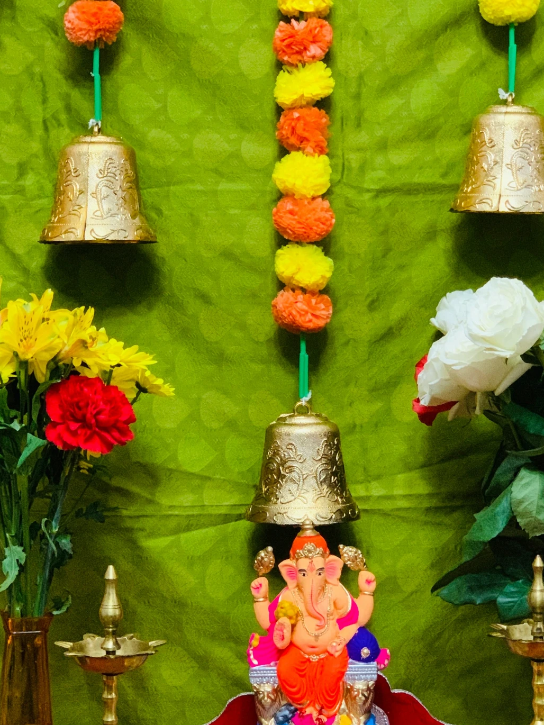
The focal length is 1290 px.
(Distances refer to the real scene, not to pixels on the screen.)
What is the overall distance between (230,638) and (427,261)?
0.60 meters

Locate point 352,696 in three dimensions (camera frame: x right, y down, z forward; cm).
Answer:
(10, 39, 151)

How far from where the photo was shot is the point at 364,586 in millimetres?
1528

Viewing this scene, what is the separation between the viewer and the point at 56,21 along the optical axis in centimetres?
180

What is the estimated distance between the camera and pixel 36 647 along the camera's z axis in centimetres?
158

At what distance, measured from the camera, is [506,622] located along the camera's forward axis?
1579mm

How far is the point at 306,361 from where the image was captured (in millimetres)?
1788

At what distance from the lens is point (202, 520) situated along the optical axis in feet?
5.97

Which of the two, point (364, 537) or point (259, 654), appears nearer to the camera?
point (259, 654)

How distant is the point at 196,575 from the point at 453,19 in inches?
33.7

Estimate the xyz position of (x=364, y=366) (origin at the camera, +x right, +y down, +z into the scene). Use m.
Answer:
(0.13, 0.01, 1.82)

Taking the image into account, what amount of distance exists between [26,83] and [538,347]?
2.63 feet

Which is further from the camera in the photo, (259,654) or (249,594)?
(249,594)

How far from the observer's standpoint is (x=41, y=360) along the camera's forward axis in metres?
1.54

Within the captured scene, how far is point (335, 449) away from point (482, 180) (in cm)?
41

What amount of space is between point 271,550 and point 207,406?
317mm

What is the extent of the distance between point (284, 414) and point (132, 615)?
0.36m

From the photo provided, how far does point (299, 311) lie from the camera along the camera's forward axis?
5.73 feet

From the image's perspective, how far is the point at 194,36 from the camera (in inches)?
71.0

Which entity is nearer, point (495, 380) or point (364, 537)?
point (495, 380)

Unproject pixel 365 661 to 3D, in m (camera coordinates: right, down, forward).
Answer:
(0.11, 0.36, 1.54)
